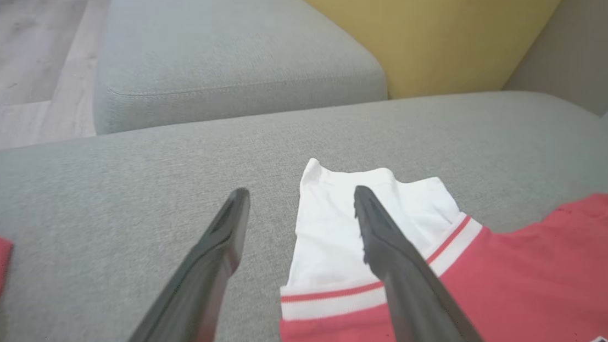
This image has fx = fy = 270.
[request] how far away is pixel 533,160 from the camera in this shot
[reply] Around 12.4 in.
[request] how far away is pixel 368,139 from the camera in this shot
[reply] Around 12.1 in.
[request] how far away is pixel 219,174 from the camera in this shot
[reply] Around 9.6 in.
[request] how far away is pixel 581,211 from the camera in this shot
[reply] Around 9.8 in.
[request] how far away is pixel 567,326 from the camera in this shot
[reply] Around 6.8 in.
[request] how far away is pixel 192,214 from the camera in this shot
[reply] Around 8.1 in.
